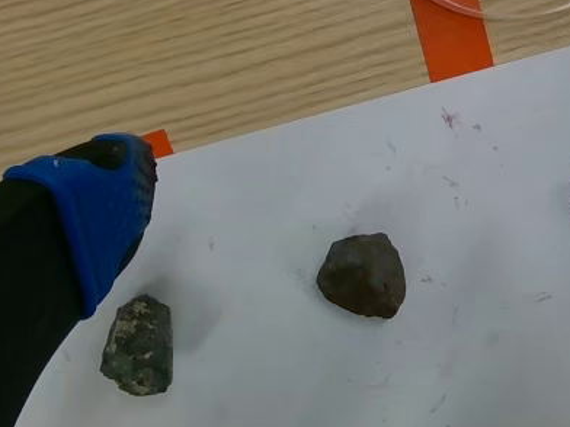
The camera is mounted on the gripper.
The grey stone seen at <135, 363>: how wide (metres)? 0.018 m.
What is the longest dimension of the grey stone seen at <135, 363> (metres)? 0.028 m.
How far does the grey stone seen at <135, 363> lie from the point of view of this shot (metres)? 0.162 m.
